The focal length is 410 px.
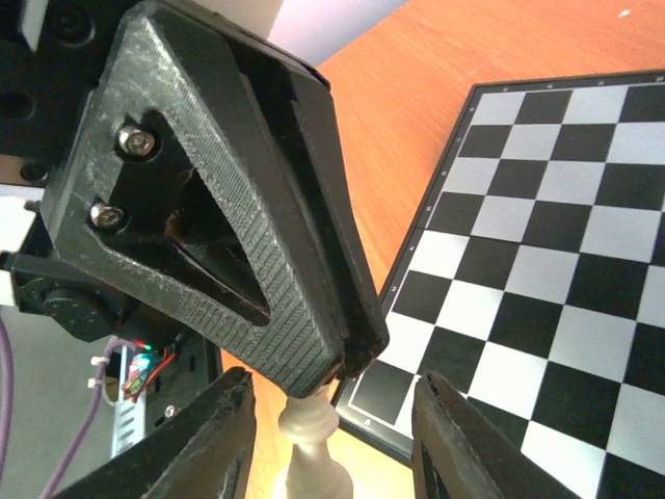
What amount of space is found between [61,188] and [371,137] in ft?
1.045

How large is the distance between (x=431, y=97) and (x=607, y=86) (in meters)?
0.143

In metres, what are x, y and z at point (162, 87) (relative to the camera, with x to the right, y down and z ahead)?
(-0.033, -0.031, 0.078)

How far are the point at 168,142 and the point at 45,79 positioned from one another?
0.029 metres

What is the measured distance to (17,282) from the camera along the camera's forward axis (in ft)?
0.852

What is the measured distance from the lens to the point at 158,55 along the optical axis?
0.076m

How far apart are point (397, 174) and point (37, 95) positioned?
28.5cm

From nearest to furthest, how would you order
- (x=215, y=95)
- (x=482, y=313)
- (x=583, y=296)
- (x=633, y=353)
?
(x=215, y=95)
(x=633, y=353)
(x=583, y=296)
(x=482, y=313)

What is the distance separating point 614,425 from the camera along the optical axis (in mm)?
179

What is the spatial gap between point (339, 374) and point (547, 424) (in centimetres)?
15.7

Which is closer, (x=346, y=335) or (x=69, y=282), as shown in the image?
(x=346, y=335)

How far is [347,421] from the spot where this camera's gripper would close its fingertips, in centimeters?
16.5

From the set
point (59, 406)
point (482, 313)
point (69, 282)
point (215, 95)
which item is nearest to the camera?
point (215, 95)

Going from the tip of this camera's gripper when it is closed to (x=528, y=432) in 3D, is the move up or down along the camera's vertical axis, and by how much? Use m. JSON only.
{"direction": "down", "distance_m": 0.057}

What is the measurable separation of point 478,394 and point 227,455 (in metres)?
0.175

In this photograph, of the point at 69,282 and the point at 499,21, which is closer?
the point at 69,282

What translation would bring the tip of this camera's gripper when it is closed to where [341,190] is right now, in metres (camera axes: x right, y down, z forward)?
(0.001, -0.046, 0.002)

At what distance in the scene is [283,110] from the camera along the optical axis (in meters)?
0.102

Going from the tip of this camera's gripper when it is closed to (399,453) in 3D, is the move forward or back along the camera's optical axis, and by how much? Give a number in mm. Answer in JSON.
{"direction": "forward", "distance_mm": 125}

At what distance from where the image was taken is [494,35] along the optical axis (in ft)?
1.228

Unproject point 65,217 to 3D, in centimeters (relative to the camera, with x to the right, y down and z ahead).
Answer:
(-6.3, -0.7, 9.6)

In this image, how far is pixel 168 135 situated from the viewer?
8.7cm

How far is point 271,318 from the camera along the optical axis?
80 mm

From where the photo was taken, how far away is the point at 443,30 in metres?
0.417

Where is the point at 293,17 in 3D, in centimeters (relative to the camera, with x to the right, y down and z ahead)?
(-4.8, -28.9, 50.6)

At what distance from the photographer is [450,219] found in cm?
27.8

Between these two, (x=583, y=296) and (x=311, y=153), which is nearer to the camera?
(x=311, y=153)
